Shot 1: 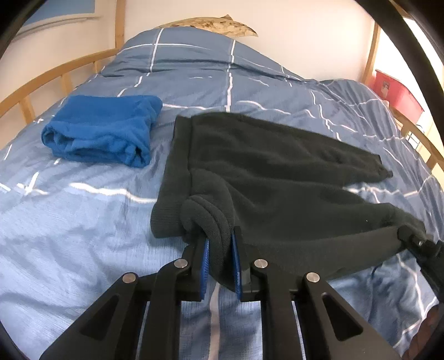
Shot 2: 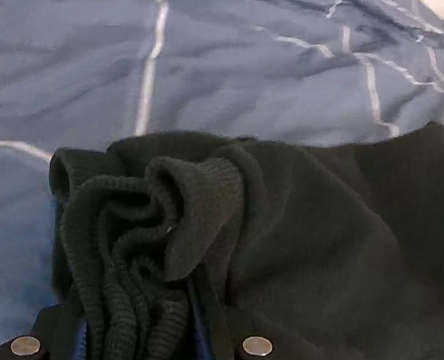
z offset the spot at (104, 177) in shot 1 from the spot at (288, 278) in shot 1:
5.1 inches
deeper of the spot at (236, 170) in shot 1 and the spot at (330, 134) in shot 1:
The spot at (330, 134) in shot 1
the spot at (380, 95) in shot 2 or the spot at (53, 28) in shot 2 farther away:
The spot at (380, 95) in shot 2
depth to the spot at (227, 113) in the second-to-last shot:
11.2 inches
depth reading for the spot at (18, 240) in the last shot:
9.8 inches
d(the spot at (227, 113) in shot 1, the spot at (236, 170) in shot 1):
5.3 inches
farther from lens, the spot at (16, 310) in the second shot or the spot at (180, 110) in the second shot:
The spot at (180, 110) in the second shot
